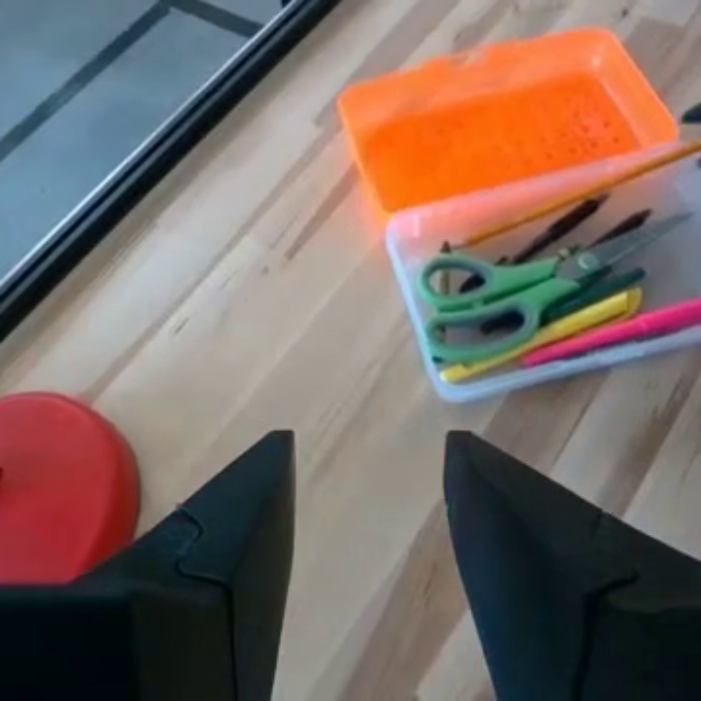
How far away along the pointing direction is the pink pen at pixel (694, 312) from the gripper fingertips? I need it in cm. Digits only.
Answer:
27.5
Should you shift left or right to be lined up with the pink pen at pixel (694, 312)?
Answer:
right
